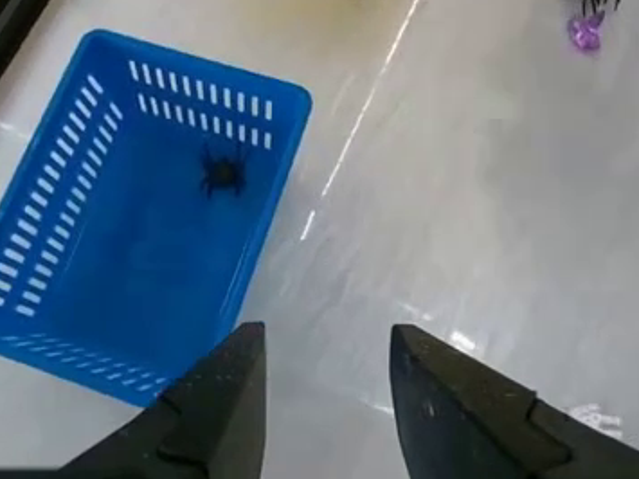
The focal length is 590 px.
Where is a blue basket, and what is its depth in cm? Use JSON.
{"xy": [105, 285], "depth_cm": 29.7}
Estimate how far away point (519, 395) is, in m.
0.076
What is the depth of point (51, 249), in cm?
28.7
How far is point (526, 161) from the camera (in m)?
0.312
